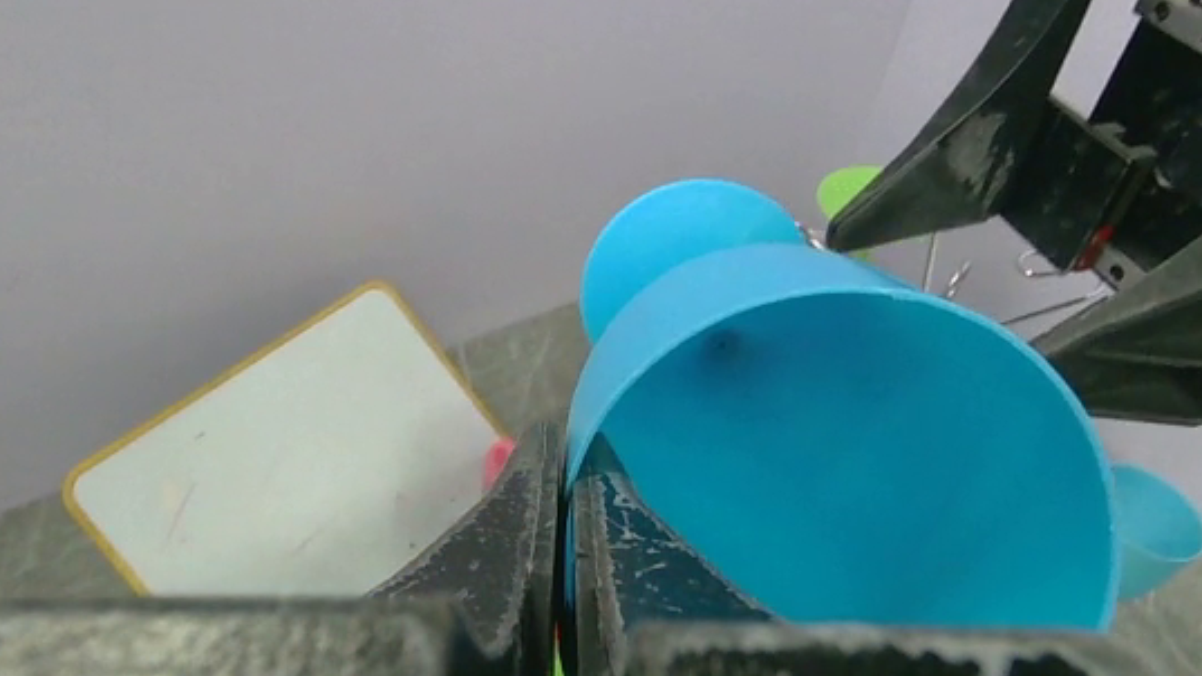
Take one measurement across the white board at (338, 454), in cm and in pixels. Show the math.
Physical span ~ 29.2 cm
Opposite edges: (135, 583), (458, 379)
Apparent span = sqrt((458 - 135)**2 + (583 - 379)**2) = 382 px
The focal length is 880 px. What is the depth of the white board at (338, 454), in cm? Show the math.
Distance from the camera = focal length * physical span / apparent span = 880 * 29.2 / 382 = 67.3 cm
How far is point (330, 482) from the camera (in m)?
0.668
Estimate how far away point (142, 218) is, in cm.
62.3
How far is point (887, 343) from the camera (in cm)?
16.7
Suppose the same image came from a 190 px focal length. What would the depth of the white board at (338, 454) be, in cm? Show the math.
Distance from the camera = focal length * physical span / apparent span = 190 * 29.2 / 382 = 14.5 cm
